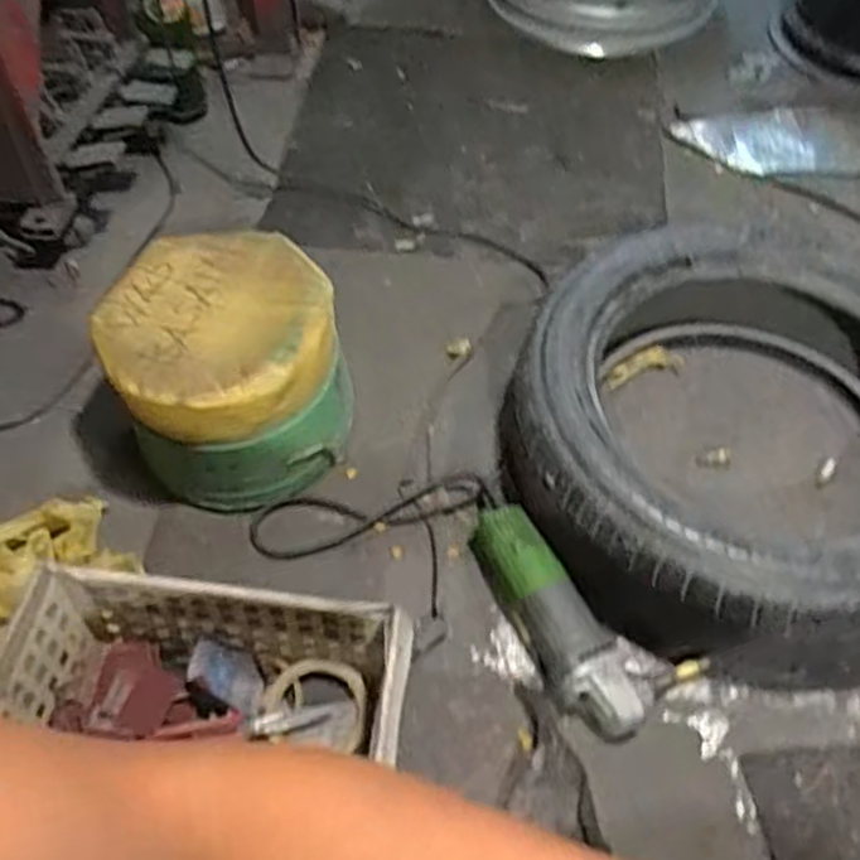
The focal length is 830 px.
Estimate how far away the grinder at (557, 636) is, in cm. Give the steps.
Opposite edges: (489, 508), (625, 739)
Actual size ≈ 26.3 cm
Apparent size = √((625 - 489)² + (739 - 508)²) = 268 px
Distance = focal length × actual size / apparent size = 830 × 26.3 / 268 = 81.5 cm
